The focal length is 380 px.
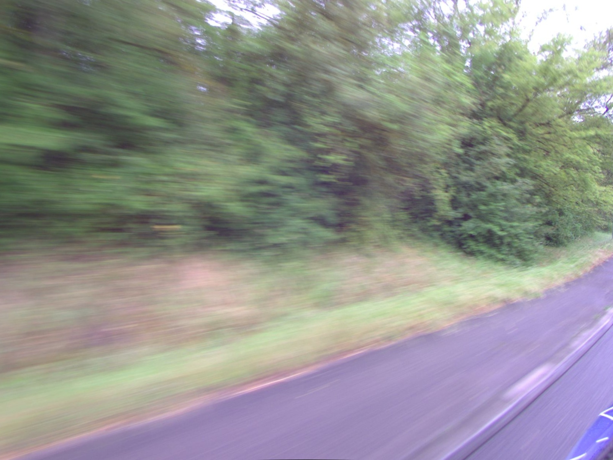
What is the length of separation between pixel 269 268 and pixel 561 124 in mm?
11907

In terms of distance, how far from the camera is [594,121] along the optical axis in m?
13.5

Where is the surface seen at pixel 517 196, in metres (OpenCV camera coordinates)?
(6.88, -1.06, 12.38)

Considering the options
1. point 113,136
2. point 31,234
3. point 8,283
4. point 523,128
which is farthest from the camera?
point 523,128

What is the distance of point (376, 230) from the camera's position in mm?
9006

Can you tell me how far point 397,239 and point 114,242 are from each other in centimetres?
713

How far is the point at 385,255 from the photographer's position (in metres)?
9.08

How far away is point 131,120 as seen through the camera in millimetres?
5327

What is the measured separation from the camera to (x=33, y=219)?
5.24 m

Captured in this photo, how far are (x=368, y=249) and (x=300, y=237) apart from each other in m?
2.85

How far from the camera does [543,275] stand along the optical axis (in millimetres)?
8031

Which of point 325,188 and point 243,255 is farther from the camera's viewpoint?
point 325,188

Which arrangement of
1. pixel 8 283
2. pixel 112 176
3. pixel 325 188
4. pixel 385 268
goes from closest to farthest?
1. pixel 8 283
2. pixel 112 176
3. pixel 385 268
4. pixel 325 188

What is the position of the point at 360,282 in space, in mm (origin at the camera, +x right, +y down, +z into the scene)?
(962, 890, 6733)

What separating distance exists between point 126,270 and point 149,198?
0.99 meters

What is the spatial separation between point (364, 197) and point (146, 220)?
5.25 m

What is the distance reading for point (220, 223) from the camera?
6.66 meters

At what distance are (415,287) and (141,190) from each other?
5396 millimetres

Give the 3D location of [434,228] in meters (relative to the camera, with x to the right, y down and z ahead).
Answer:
(4.18, -0.06, 12.42)

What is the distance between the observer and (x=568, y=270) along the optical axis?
8524 mm

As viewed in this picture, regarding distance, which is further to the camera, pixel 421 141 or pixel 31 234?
pixel 421 141

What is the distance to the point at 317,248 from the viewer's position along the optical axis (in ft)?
25.5

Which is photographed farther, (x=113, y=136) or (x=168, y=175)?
(x=113, y=136)
